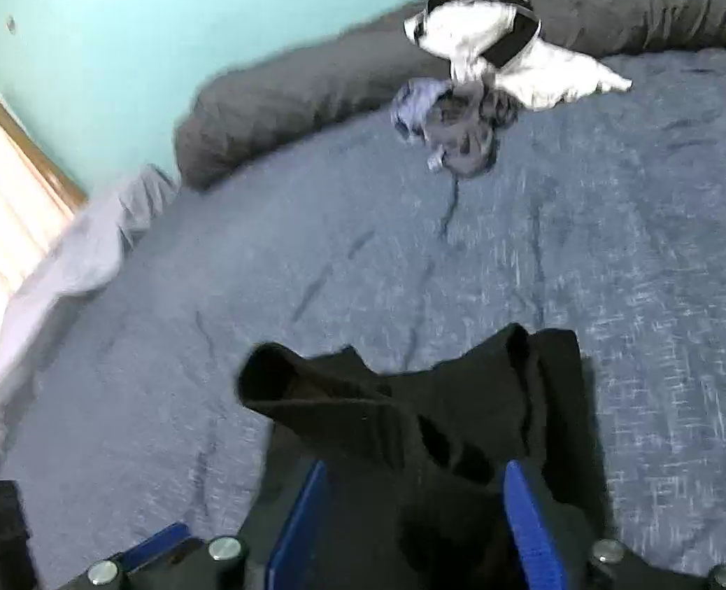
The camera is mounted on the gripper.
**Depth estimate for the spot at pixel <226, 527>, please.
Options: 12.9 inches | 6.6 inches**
12.9 inches

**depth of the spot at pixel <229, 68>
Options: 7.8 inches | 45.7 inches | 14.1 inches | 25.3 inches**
45.7 inches

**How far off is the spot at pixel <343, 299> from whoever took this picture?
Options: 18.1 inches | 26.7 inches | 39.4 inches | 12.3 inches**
18.1 inches

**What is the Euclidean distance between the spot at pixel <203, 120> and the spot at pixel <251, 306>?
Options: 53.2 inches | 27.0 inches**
27.0 inches

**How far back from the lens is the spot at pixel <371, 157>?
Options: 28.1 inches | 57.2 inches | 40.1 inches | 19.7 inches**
28.1 inches

